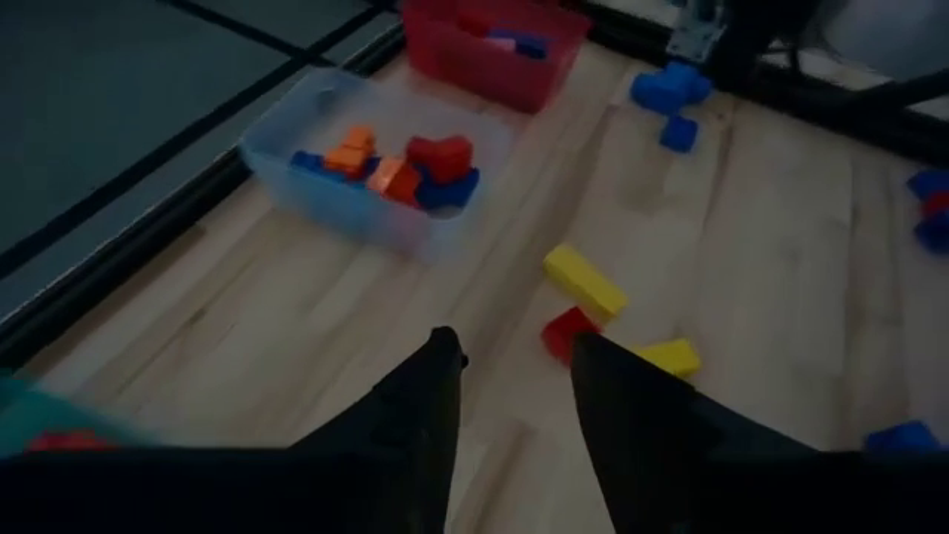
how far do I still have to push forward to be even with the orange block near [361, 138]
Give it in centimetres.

Something like 34.2 cm.

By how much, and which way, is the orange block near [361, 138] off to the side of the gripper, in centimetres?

Something like 11.5 cm left.

